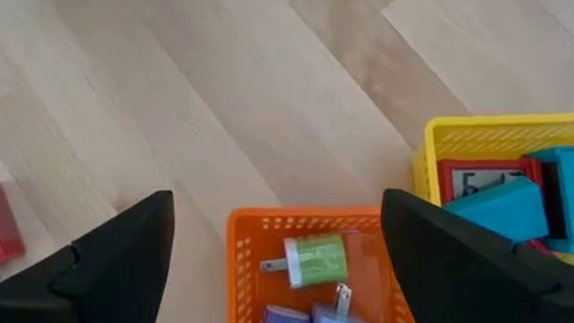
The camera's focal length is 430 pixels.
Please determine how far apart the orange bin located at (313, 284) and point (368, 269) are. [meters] 0.046 meters
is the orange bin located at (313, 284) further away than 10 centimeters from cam Yes
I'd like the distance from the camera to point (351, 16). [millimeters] 311 millimeters
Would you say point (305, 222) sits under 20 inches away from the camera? Yes
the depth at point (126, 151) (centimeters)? 29.1 centimeters
